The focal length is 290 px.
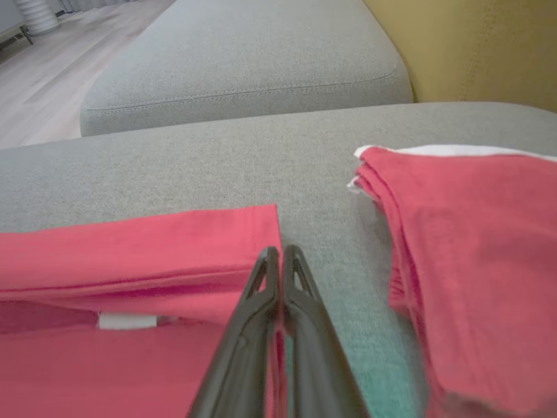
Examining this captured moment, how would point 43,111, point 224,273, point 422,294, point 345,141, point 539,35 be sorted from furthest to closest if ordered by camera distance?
point 43,111 > point 539,35 > point 345,141 > point 224,273 > point 422,294

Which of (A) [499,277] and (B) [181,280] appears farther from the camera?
(B) [181,280]

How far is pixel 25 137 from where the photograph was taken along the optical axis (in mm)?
1154

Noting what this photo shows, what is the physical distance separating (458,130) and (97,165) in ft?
1.031

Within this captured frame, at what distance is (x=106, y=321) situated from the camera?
12.5 centimetres

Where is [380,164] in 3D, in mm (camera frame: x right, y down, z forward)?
(50, -22, 142)

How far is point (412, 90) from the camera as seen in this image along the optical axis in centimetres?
46.3

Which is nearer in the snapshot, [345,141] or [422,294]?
[422,294]

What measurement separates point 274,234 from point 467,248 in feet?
0.260

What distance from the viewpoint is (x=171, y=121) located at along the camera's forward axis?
17.45 inches

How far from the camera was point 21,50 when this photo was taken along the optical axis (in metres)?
2.184

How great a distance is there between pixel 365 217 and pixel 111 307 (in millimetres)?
143

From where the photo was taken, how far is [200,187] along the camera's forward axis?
208mm

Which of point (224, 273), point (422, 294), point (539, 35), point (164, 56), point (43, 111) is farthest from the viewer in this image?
point (43, 111)

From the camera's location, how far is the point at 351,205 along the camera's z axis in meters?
0.183

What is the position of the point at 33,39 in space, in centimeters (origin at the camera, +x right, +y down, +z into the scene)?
(-206.2, -142.7, 239.6)

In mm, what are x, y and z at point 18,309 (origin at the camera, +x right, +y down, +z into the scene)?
(-131, 50, 135)

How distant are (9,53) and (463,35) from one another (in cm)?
313.9

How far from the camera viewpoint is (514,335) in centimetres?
8.5

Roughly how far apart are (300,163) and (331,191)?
41 mm

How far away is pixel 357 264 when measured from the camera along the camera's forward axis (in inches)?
5.98

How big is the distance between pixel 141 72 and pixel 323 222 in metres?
0.448
